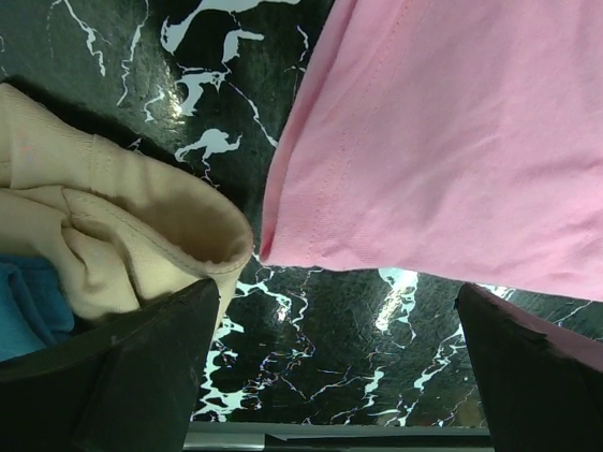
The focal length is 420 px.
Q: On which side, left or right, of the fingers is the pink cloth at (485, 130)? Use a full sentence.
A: To line up with the pink cloth, the gripper must shift right.
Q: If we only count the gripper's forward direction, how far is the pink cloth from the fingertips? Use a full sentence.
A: The forward offset of the pink cloth from the gripper's fingertips along the tool axis is 4.0 centimetres.
